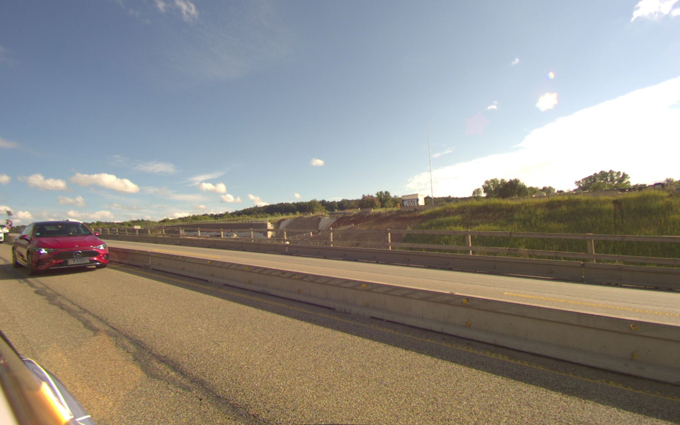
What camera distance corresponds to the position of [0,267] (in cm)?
1181

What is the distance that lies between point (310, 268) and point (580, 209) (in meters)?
40.9

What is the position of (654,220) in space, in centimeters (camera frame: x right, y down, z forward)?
(3040, 85, 3361)

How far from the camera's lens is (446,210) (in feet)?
180

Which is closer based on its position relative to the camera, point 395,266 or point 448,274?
point 448,274

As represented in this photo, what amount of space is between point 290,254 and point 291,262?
415 centimetres

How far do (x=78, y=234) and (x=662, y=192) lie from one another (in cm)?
4903

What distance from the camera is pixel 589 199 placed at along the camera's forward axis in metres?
40.8

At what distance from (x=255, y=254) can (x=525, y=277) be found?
1201 centimetres

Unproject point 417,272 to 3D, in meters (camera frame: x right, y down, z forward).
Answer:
(2.48, 1.80, 10.65)

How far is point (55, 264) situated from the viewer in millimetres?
10121

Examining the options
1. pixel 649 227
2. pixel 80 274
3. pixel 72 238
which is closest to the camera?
pixel 80 274

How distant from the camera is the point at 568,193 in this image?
42897 mm

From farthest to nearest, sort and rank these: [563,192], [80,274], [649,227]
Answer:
[563,192] → [649,227] → [80,274]

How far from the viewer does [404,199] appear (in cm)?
7992

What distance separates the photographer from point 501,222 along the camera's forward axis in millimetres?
44425

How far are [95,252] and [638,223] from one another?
1716 inches

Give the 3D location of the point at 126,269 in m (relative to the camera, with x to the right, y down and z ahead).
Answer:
(-6.21, 1.70, 10.56)

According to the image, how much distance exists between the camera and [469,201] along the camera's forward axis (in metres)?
53.1

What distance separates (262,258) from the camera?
14.9 meters

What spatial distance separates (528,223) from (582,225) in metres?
5.42

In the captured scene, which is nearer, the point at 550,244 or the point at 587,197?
the point at 550,244

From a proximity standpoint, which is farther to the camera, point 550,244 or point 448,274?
point 550,244
